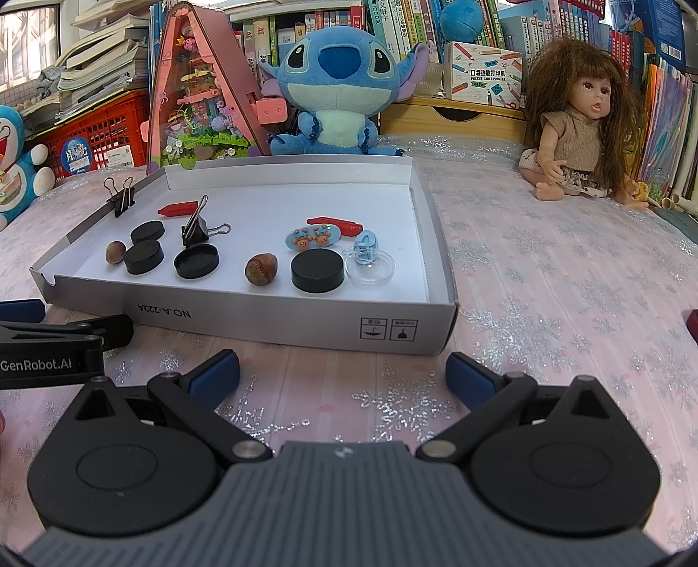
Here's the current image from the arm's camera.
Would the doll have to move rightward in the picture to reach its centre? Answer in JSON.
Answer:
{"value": "no"}
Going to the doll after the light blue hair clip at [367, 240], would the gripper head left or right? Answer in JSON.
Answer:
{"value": "right"}
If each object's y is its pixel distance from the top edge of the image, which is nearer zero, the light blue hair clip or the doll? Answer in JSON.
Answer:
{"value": "the doll"}
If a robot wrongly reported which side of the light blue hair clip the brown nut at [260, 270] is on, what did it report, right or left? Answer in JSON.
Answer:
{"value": "right"}
